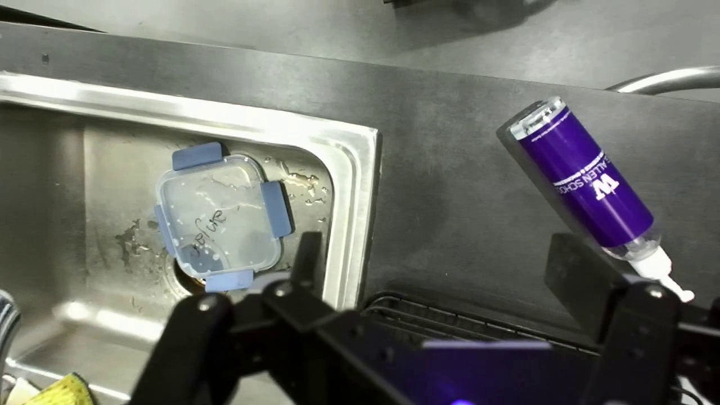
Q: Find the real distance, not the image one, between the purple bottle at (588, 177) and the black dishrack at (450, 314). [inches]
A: 6.7 inches
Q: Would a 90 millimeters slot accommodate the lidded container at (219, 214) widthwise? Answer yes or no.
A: No
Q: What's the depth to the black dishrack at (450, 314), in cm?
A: 38.8 centimeters
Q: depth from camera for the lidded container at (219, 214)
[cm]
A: 59.5 centimeters
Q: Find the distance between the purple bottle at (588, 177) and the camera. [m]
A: 0.340 meters
